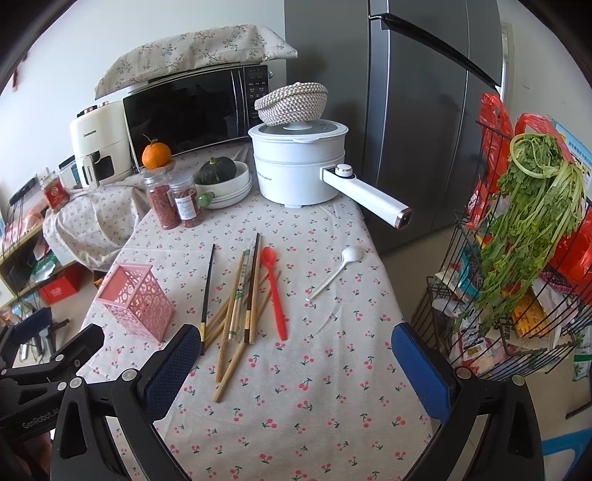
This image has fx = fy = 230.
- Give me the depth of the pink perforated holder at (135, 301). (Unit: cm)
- about 23.4 centimetres
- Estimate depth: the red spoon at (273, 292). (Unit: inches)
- about 13.8 inches
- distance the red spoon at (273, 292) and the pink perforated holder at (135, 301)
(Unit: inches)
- about 8.1 inches
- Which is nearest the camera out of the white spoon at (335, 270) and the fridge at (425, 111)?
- the white spoon
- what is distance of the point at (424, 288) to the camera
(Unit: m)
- about 0.725 metres
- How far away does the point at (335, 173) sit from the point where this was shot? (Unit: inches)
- about 16.9 inches
